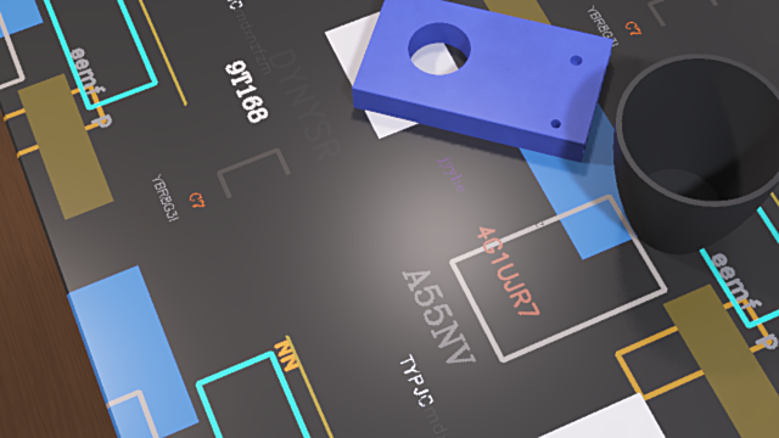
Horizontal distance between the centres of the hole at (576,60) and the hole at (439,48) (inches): 3
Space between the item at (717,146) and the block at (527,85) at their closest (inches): 1
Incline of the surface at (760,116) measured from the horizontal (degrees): 84
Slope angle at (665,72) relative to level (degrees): 87
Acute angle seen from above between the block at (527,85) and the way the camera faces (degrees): 70
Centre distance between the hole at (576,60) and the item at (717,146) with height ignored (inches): 4
